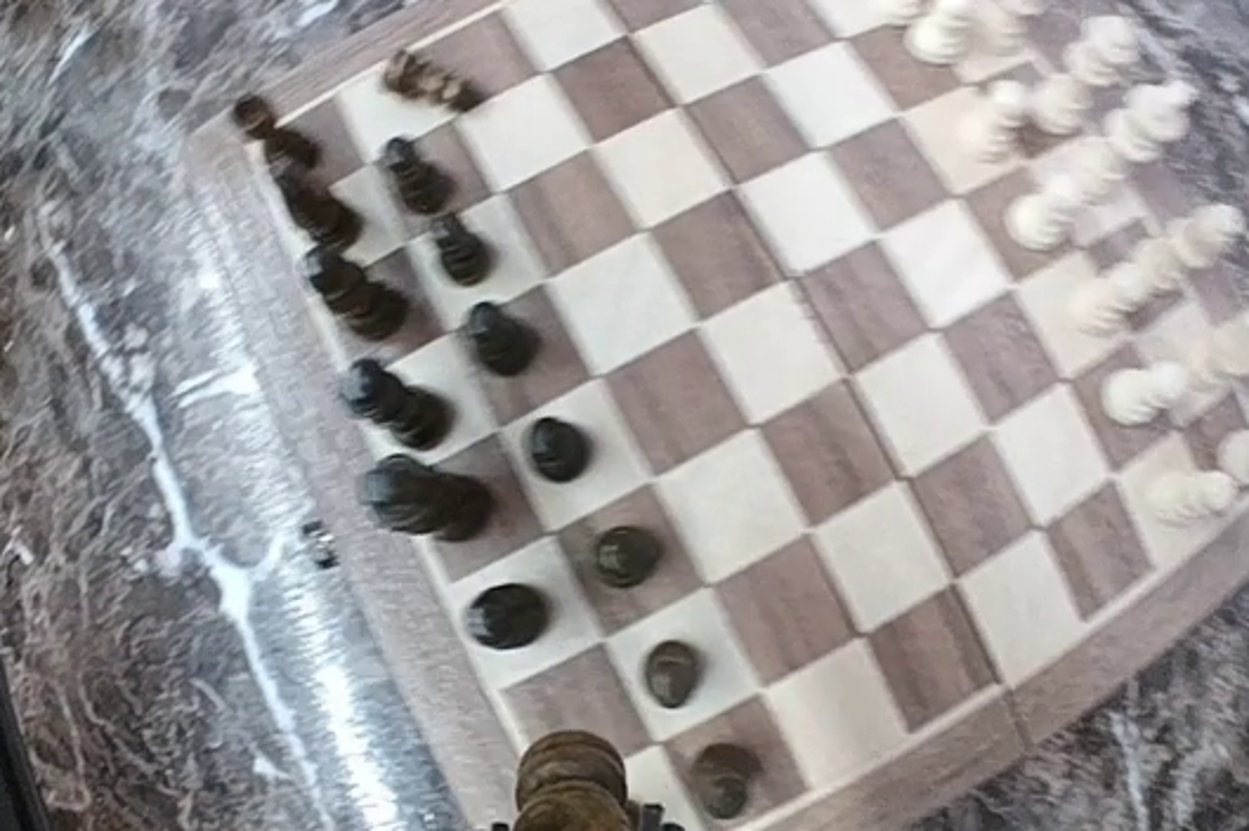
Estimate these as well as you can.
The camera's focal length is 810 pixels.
Estimate the real-world distance between the dark pawn at (508,614) and the chessboard at (822,376). (Unit: centimetres) Roughly is fine. Answer: 10 cm
Jaw opening for the dark pawn at (508,614) in centimetres? Roughly is fine. Answer: 2 cm
Work out how far the dark pawn at (508,614) is from the camera's viewpoint. (Unit: centimetres) Roughly is fine. Answer: 20 cm
